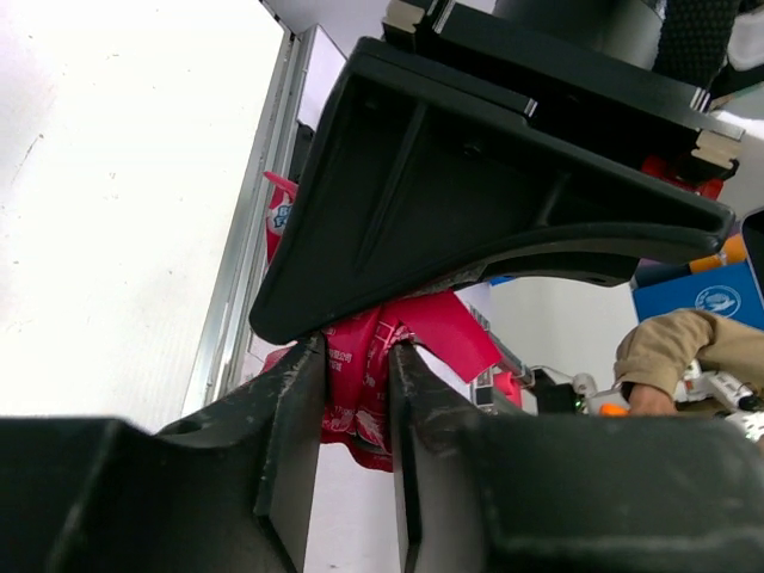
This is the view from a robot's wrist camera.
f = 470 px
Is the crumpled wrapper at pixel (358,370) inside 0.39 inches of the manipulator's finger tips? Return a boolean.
False

